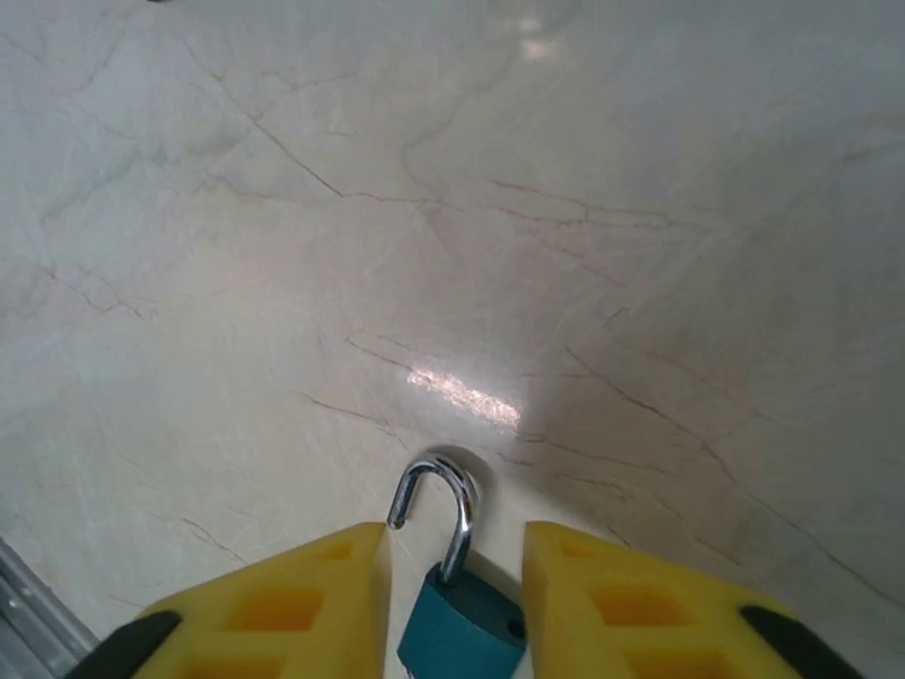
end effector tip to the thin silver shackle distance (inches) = 1.0
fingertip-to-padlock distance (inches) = 1.1
